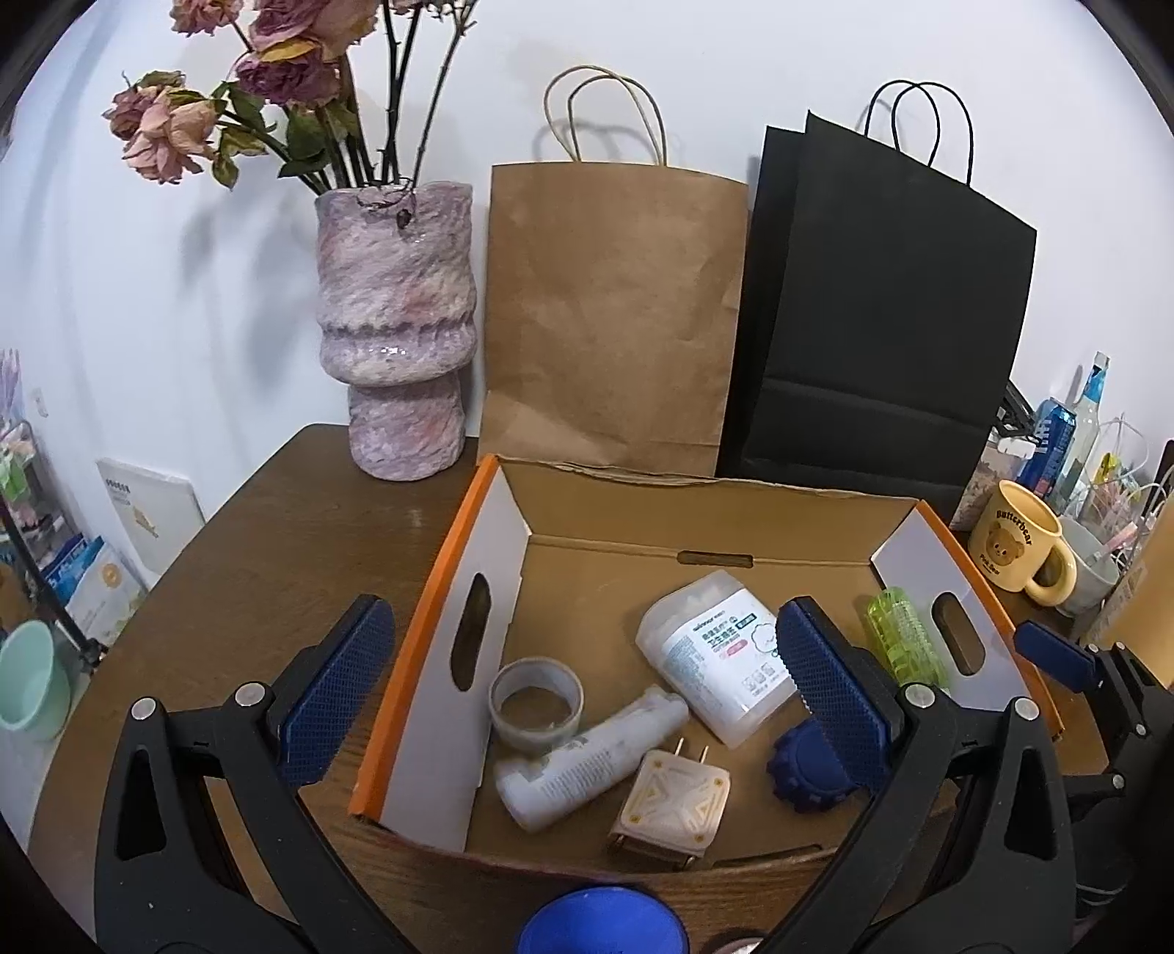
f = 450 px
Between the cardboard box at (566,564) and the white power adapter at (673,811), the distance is 18.1 centimetres.
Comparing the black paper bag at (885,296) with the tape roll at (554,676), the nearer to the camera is the tape roll.
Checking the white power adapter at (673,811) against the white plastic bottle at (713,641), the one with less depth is the white power adapter.
